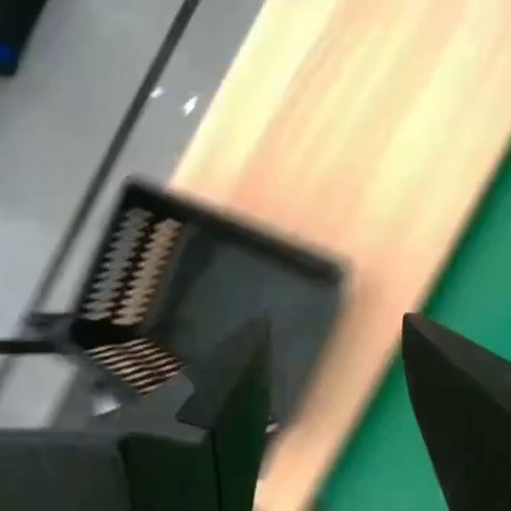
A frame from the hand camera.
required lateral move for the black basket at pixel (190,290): Left
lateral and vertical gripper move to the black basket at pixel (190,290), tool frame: Left by 80 mm / down by 68 mm
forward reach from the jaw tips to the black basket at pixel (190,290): 184 mm
